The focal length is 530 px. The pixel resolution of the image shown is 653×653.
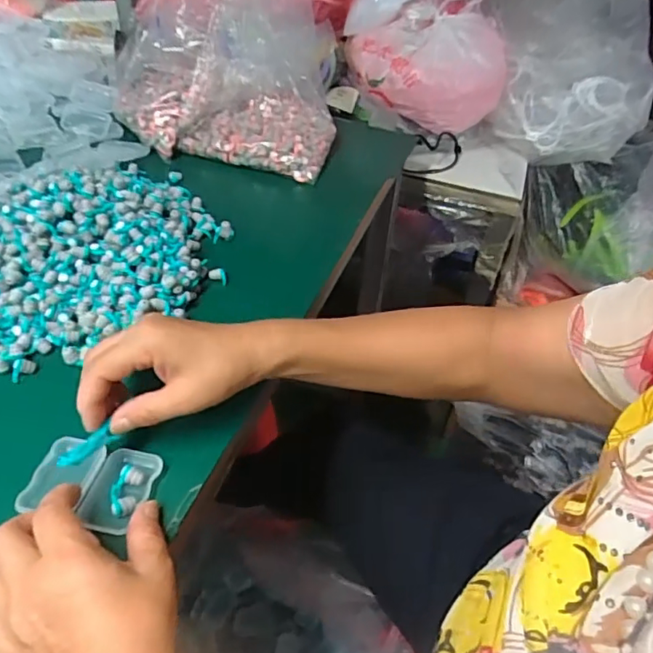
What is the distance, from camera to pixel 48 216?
0.49m

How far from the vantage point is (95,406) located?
0.34 metres

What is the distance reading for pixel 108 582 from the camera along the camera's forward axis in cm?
26.6

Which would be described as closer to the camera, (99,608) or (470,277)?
(99,608)

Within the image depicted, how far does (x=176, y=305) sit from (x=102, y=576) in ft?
0.82

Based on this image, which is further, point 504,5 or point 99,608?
point 504,5

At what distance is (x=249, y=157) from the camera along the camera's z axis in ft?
2.17

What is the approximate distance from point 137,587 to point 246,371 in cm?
13.9

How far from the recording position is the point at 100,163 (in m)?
0.62

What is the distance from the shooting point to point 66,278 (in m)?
0.48

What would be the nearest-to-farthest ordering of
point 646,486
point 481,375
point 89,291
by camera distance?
point 646,486 → point 481,375 → point 89,291

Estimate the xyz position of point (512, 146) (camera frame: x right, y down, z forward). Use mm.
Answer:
(311, -301, 868)

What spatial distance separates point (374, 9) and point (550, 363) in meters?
0.67

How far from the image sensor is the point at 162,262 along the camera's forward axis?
1.601ft

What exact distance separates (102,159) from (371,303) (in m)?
0.53

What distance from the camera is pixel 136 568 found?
0.29m

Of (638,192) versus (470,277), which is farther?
(470,277)

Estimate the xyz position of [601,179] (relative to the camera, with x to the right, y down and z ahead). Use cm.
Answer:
(44.6, -23.7, 83.4)

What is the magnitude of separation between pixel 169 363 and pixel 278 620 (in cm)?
62.9

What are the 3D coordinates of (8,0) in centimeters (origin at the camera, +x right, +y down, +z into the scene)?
(-46.9, -48.2, 80.3)

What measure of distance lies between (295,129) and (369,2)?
285mm

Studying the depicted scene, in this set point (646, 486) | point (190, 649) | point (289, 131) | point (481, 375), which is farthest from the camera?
point (190, 649)

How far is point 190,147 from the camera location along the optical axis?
685mm
